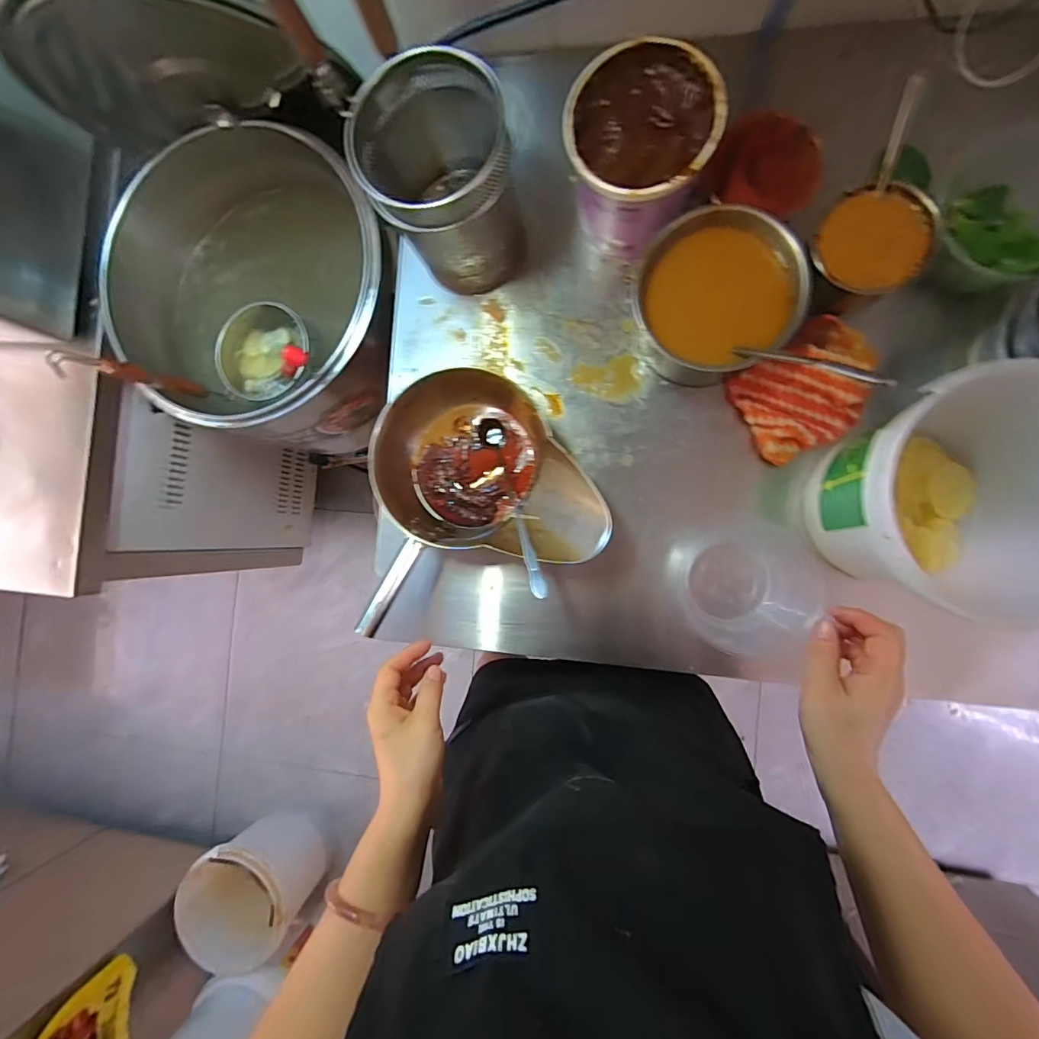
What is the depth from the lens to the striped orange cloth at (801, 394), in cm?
56.8
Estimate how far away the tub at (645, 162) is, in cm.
55.9
